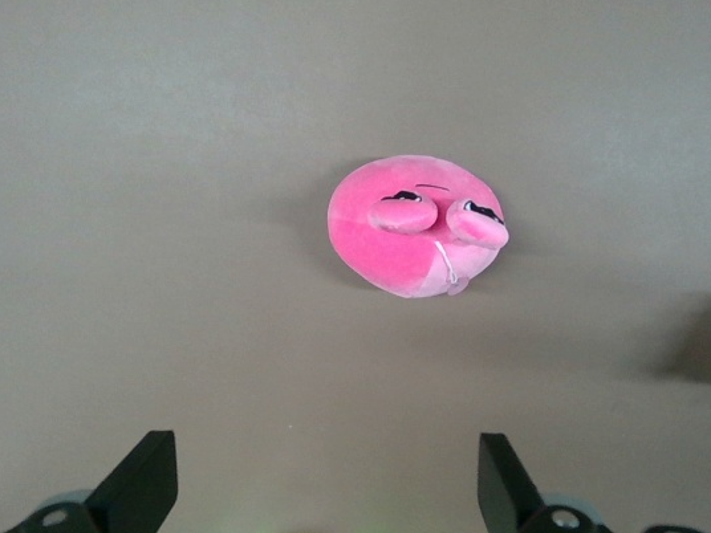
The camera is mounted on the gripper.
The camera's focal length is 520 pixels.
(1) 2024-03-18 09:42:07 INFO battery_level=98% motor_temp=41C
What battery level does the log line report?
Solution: 98%
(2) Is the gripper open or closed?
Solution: The gripper is open.
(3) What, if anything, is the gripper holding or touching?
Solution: Nothing
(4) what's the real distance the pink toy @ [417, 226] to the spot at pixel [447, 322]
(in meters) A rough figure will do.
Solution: Somewhere around 0.23 m.
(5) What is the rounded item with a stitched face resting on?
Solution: A plain greyish surface
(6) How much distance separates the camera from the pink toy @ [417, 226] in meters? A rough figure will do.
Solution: Roughly 0.44 m.
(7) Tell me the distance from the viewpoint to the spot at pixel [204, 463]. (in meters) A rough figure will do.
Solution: 0.69 m from the camera.
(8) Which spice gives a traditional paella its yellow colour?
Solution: Saffron
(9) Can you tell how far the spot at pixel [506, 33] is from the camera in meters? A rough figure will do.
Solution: 0.57 m, roughly.
